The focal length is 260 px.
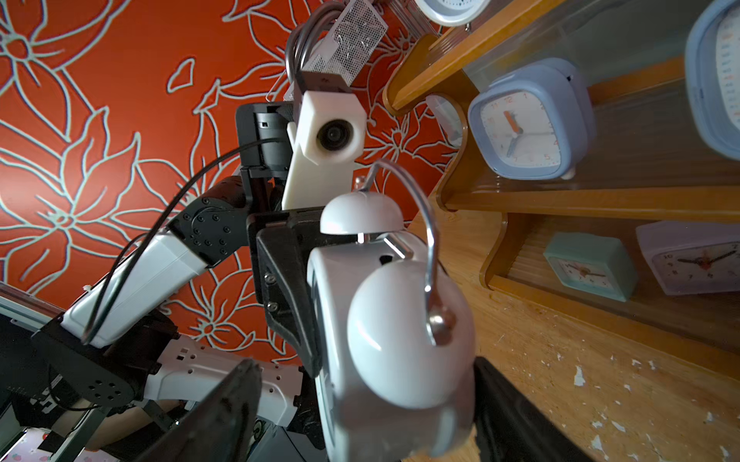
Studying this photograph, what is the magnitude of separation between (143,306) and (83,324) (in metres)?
0.060

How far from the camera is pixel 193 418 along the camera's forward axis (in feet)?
0.222

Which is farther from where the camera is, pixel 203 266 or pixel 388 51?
pixel 388 51

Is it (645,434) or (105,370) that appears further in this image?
(105,370)

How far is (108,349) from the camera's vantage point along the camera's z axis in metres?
0.302

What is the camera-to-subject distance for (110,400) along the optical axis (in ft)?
0.988

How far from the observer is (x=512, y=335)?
34.8 centimetres

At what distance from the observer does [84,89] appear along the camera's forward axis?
514mm

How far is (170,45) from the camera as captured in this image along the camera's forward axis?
54.7 centimetres

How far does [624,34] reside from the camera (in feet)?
0.856

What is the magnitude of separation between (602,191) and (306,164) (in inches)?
8.67

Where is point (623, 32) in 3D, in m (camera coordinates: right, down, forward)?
(0.264, -0.181, 0.260)

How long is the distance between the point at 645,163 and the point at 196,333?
0.840m

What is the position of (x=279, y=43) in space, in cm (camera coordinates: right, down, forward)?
(-19.4, -40.0, 61.0)

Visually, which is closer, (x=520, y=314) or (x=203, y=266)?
(x=203, y=266)

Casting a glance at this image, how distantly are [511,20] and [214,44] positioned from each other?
0.638 metres

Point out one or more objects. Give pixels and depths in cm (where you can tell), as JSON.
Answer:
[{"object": "teal cube", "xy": [589, 267], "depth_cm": 25.8}, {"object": "lilac cube", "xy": [692, 264]}]

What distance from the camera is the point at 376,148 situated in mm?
727
